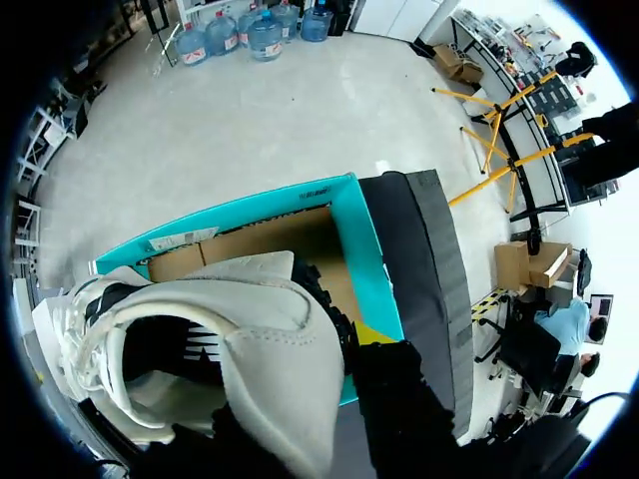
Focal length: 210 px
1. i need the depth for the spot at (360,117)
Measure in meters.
1.3 m
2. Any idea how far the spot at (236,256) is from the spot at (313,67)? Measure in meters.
1.7 m
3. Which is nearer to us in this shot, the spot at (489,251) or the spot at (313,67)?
the spot at (313,67)
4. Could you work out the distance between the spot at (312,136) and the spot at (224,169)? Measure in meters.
0.6 m
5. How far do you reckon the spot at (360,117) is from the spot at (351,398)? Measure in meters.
1.6 m
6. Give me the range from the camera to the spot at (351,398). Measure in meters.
0.2 m
